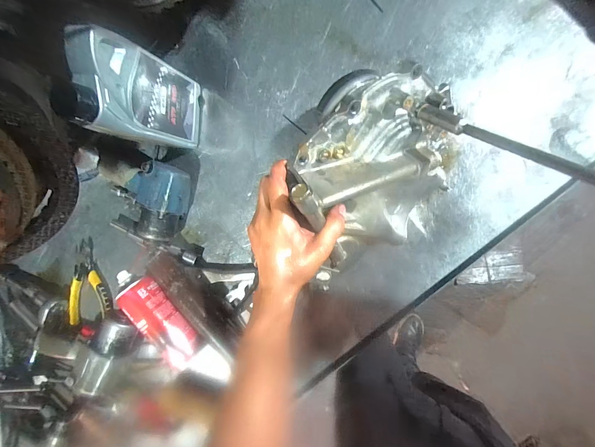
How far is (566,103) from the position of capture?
17.50 inches

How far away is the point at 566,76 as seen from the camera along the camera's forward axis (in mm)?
446

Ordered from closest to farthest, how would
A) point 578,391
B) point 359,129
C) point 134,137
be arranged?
point 359,129, point 134,137, point 578,391

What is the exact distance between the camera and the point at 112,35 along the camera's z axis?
1.199 ft

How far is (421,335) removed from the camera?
124.3 centimetres

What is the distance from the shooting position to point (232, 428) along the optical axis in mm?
341

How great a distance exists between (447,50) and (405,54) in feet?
0.203

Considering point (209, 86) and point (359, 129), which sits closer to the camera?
point (359, 129)

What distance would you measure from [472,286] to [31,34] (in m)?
1.418

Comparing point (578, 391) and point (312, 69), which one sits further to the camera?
point (578, 391)

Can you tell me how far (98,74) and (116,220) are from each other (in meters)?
0.308

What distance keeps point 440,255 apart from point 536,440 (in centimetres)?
130.9

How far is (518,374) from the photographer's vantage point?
4.046ft

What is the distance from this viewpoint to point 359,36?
19.49 inches

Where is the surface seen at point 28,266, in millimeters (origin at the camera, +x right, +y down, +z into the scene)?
(-552, 89, 618)

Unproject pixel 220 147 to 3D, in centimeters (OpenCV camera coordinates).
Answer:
(-14.1, -13.8, 54.9)

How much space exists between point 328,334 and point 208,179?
1.126 feet

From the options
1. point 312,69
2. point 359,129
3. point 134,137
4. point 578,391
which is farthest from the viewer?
point 578,391

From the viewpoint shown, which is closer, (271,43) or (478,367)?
(271,43)

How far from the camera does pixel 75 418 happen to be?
23.51 inches

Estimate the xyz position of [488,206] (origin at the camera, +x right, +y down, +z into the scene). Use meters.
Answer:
(0.292, -0.026, 0.459)

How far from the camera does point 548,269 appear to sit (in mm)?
1222

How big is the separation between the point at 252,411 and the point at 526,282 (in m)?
1.323
